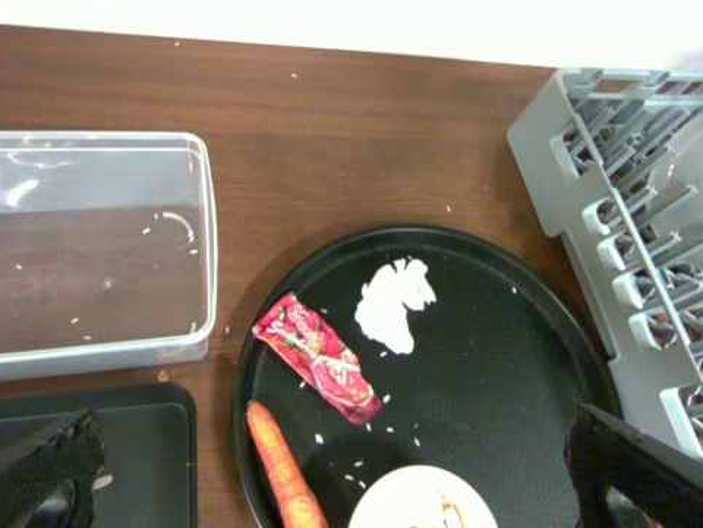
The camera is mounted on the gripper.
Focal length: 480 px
From this vantage point, how far off is the point at (x=186, y=239)?
From the lens, the point at (x=186, y=239) is about 463 mm away.
I need the actual distance from the point at (x=199, y=257) to the point at (x=186, y=239), not the on-screen one.
As the crow flies, the point at (x=199, y=257) to the point at (x=186, y=239) is 23 mm.
dist the point at (x=317, y=43) to the point at (x=243, y=115)?
As the crow flies, the point at (x=317, y=43) to the point at (x=243, y=115) is 154 mm.
is the point at (x=243, y=115) nearer to camera compared to the point at (x=199, y=257)
Answer yes or no.
no
If I drew a straight line from the point at (x=445, y=153) to the point at (x=359, y=352), how long would it be?
From the point at (x=445, y=153) to the point at (x=359, y=352) it is 281 mm.
distance from camera to the point at (x=441, y=286)?
In camera coordinates, the point at (x=441, y=286) has a depth of 498 mm.
How far does the camera sit from the point at (x=445, y=153)?
The distance between the lens and the point at (x=445, y=153) is 587 mm.
